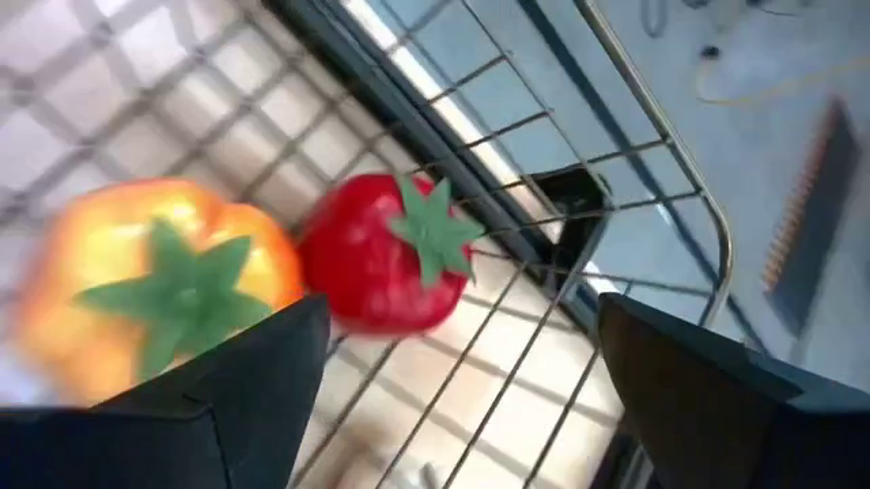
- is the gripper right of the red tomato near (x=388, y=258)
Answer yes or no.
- yes
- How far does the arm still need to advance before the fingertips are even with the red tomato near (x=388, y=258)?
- around 0.057 meters
